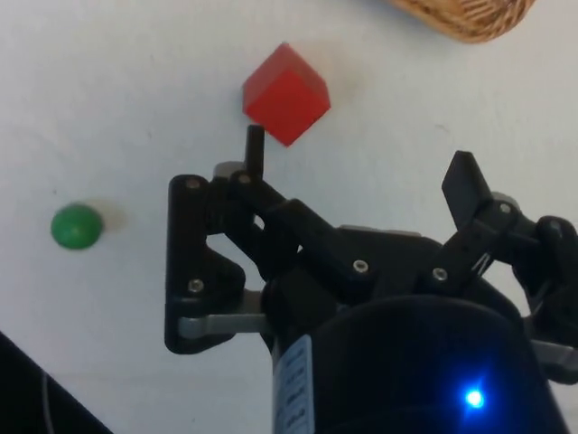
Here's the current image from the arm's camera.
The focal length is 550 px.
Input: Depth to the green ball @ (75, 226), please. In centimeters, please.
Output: 50.0 cm
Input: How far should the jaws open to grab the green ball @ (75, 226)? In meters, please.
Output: 0.044 m
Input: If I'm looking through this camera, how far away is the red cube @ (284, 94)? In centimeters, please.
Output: 40.9 cm
